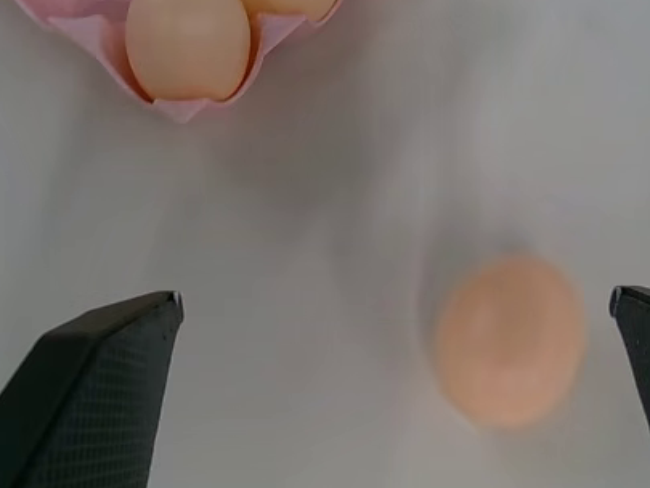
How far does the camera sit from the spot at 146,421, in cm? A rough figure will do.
about 9 cm

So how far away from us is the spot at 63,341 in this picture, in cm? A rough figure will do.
about 7 cm

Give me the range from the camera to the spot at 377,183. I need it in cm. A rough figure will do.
about 21 cm

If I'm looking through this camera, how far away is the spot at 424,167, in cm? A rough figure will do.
about 21 cm

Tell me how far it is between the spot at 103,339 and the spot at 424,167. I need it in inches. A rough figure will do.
about 6 in

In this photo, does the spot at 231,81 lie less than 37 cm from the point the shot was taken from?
yes

